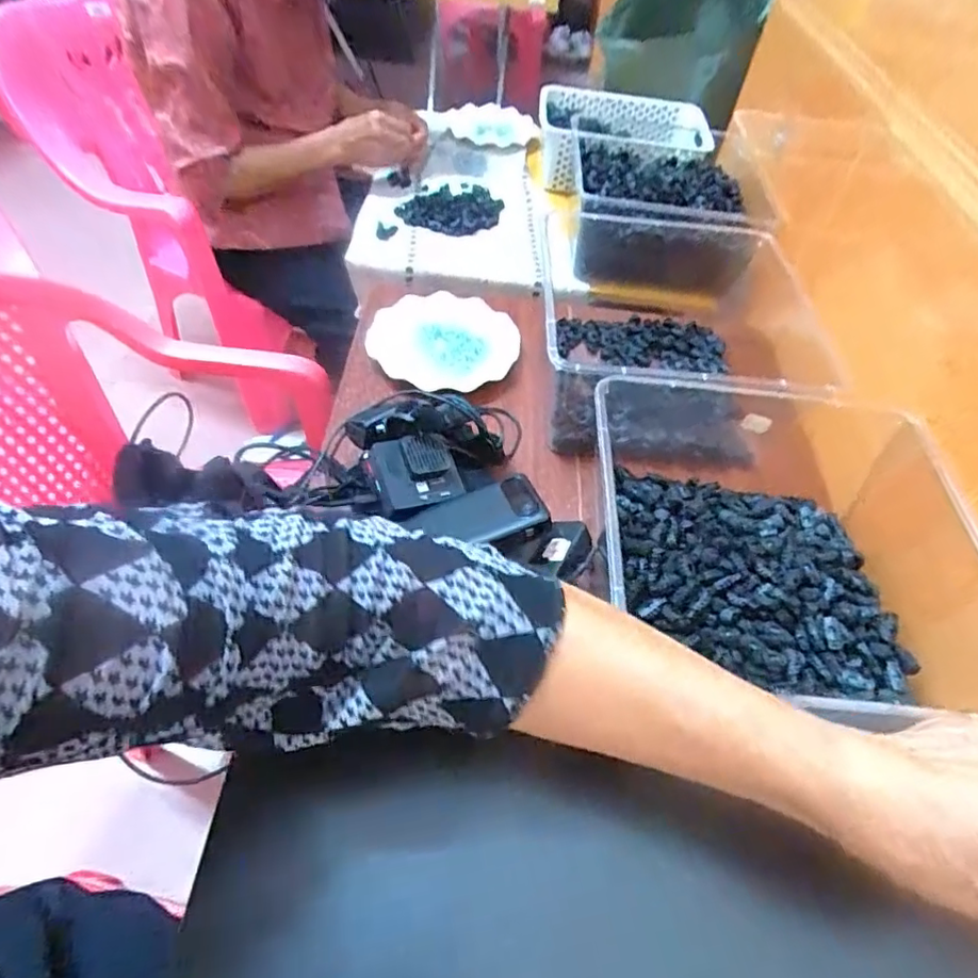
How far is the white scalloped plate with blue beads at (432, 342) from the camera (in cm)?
76.8
